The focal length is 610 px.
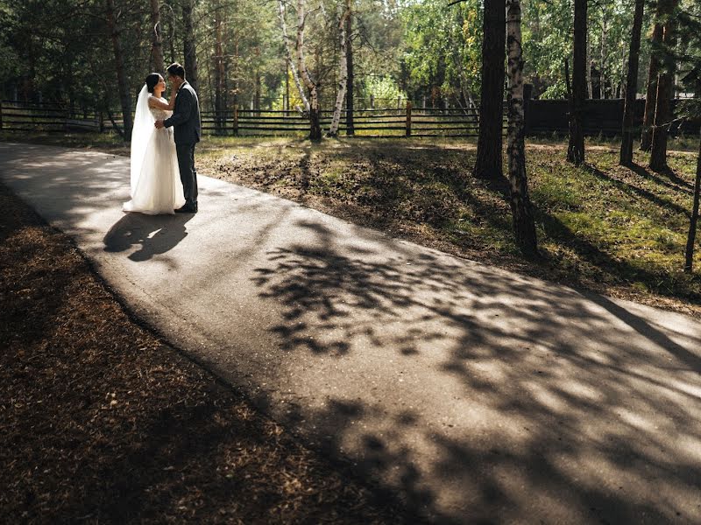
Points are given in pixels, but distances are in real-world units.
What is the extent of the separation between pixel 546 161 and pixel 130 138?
14.1 meters

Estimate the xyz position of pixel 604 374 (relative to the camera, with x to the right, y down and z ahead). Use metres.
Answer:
(2.18, 0.97, 5.30)

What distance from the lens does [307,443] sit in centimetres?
400

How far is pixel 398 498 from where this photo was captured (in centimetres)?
353

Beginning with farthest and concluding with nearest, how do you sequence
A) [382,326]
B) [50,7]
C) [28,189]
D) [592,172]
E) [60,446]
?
[50,7]
[592,172]
[28,189]
[382,326]
[60,446]

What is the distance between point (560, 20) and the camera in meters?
39.1

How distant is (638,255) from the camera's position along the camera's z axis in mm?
9932

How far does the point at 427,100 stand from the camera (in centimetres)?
5832

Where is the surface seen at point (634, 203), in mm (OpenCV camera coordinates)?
(6060, -1261, 13149)

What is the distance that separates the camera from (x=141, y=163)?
9591mm

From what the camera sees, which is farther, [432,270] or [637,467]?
[432,270]

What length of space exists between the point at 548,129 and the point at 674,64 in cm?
1645

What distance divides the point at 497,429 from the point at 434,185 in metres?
9.62

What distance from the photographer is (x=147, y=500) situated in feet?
11.7

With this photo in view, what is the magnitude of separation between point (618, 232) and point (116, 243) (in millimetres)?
8487

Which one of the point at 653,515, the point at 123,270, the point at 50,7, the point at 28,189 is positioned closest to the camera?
the point at 653,515

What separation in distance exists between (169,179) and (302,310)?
4.49 metres

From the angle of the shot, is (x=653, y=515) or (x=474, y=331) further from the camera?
(x=474, y=331)

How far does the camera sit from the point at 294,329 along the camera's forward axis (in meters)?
5.71

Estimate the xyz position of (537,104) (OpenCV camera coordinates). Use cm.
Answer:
(743, -629, 2444)

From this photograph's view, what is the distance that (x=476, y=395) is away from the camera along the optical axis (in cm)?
469

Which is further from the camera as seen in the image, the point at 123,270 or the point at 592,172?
the point at 592,172

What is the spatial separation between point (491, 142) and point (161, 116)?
7.76 m
